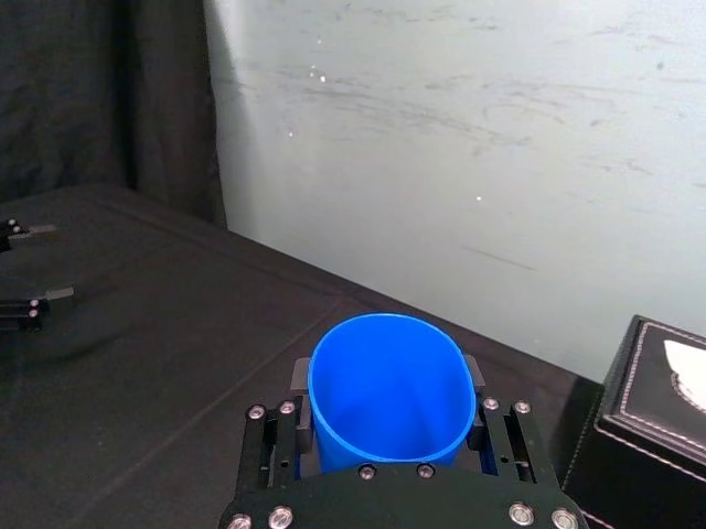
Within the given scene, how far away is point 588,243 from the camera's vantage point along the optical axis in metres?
0.600

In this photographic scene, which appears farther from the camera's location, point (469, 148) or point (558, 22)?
point (469, 148)

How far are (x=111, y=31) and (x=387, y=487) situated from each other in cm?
85.1

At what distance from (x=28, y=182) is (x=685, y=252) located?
980 millimetres

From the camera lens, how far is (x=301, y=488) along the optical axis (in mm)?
118

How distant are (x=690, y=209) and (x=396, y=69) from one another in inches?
17.45

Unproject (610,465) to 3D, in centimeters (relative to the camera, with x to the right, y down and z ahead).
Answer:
(15.1, 11.6, 25.6)

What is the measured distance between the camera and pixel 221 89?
92.9 cm

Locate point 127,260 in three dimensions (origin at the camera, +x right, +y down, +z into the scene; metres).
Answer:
(-0.297, -0.014, 0.558)

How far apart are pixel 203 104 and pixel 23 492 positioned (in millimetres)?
679

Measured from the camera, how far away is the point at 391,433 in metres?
0.200

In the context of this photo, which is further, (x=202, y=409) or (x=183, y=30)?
(x=183, y=30)

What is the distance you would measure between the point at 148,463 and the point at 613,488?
0.314m

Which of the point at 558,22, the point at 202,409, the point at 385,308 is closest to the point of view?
the point at 202,409

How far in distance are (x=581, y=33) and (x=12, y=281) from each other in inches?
28.97

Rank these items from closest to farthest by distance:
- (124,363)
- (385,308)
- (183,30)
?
(124,363) → (385,308) → (183,30)

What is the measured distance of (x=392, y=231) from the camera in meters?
0.802

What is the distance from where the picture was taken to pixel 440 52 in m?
0.621

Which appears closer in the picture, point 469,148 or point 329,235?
point 469,148

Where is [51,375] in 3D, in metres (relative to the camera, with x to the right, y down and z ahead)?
(-0.273, 0.093, 0.384)

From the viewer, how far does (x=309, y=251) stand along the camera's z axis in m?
0.963

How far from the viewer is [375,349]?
0.611ft

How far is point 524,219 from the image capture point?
64.3 cm
